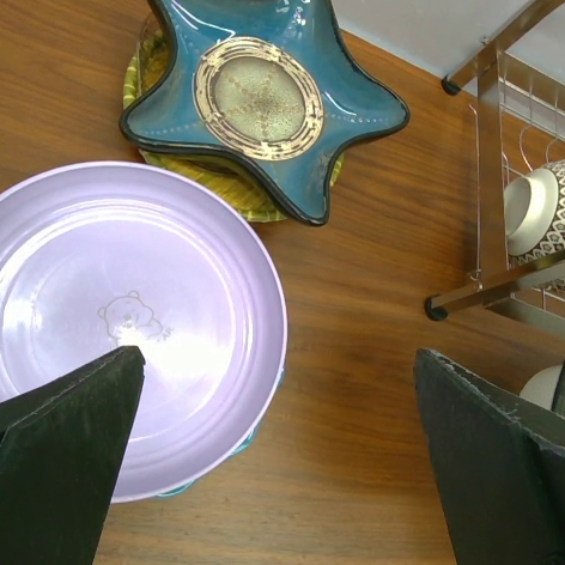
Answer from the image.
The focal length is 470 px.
### If this photo were flipped top-to-bottom, on which side of centre would the purple plate at 105,302 be: left or right? Answer in JSON.
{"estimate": "left"}

### If this photo were cropped to just its left half, would most of the purple plate at 105,302 survive the crop? Answer in JSON.
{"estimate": "yes"}

